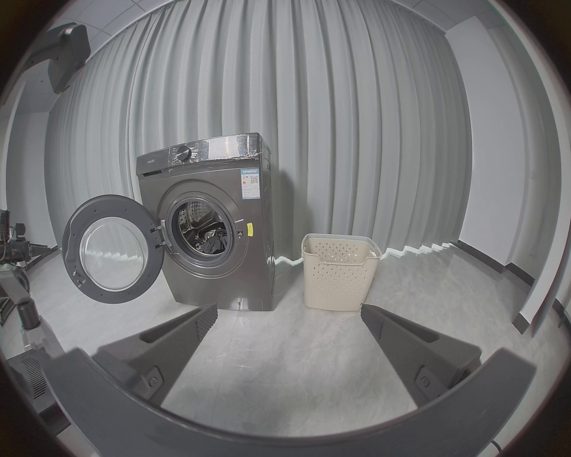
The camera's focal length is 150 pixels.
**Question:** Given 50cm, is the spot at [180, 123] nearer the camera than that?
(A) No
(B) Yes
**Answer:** A

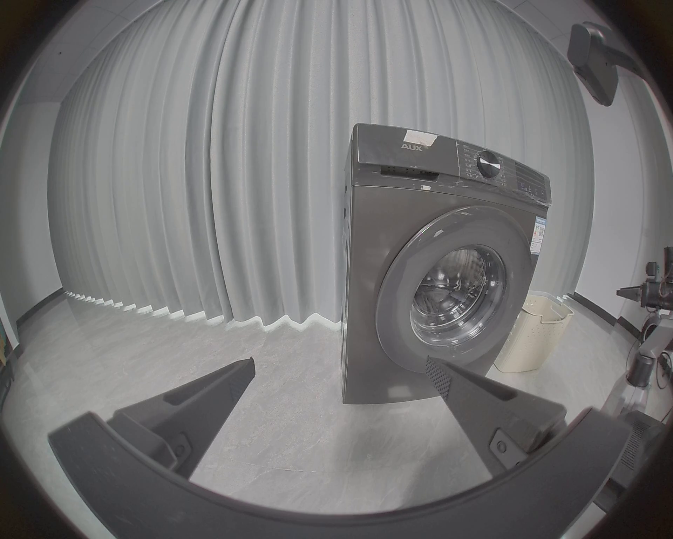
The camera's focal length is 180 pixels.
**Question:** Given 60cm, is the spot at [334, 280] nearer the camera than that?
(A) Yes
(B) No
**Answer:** B

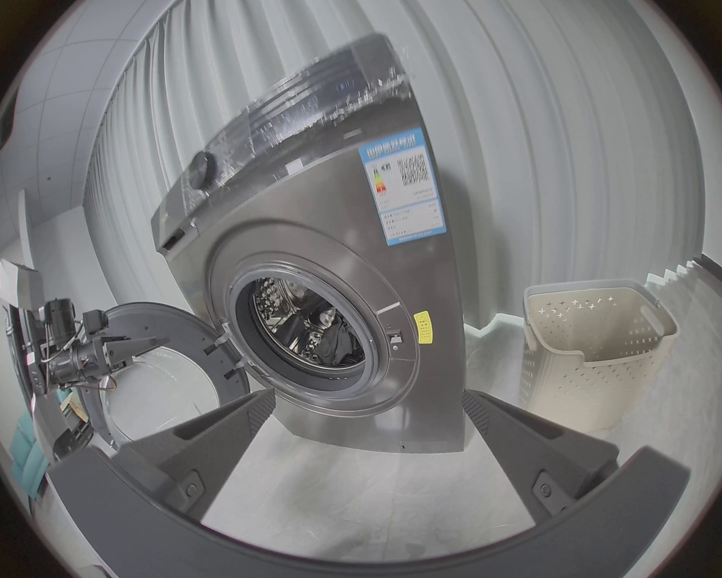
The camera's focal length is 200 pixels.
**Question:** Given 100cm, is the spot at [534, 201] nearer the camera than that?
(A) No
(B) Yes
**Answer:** B

